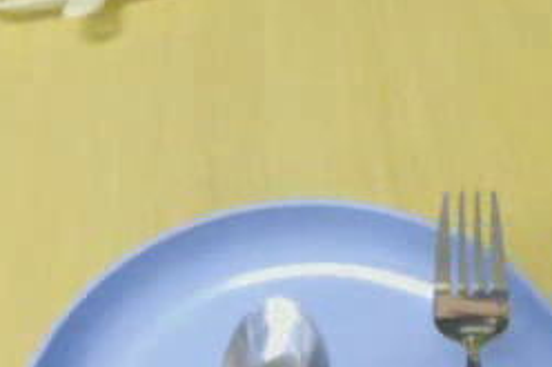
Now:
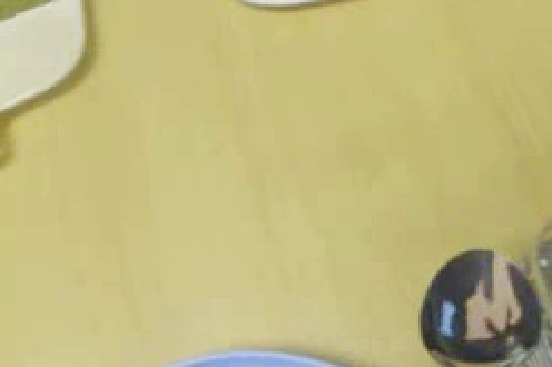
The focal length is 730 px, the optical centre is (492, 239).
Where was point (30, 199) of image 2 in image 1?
[123, 72]
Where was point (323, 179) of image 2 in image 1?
[447, 97]
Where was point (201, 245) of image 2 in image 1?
[298, 138]
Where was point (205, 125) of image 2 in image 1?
[330, 35]
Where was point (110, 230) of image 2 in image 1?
[201, 111]
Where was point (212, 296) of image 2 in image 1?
[298, 188]
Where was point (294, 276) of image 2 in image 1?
[397, 181]
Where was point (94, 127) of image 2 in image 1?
[211, 22]
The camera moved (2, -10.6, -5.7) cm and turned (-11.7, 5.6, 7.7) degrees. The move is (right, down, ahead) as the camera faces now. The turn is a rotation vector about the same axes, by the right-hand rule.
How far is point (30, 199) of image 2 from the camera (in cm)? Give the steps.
In image 1: (123, 72)
Lens distortion: too large to triangulate
Depth by eye ≈ 34.2 cm
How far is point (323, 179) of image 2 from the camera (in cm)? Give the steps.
In image 1: (447, 97)
Lens distortion: too large to triangulate
Depth by eye ≈ 38.0 cm
